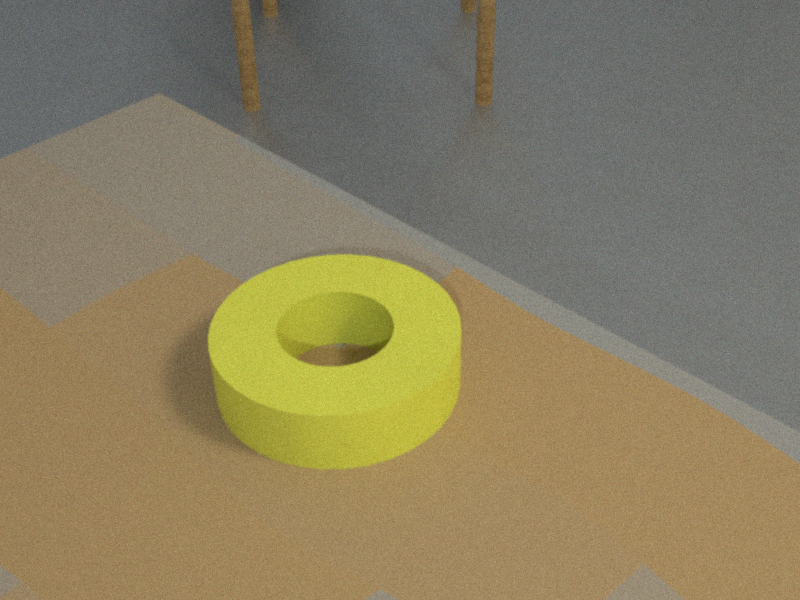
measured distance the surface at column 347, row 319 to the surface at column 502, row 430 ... 2.2 inches
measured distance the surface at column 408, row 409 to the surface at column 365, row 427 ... 0.5 inches
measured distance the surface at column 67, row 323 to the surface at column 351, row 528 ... 4.7 inches
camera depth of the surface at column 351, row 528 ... 10.1 inches
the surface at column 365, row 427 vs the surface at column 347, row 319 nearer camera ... The surface at column 365, row 427
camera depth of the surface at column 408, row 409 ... 10.6 inches
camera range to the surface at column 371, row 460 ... 10.8 inches
